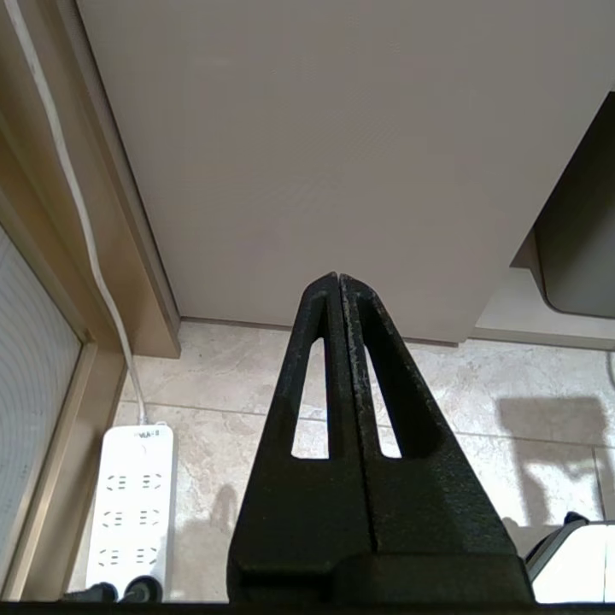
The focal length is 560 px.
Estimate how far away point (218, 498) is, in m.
0.71
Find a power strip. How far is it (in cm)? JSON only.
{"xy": [137, 475], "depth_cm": 68.8}
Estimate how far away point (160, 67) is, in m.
0.45
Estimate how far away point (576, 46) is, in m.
0.40
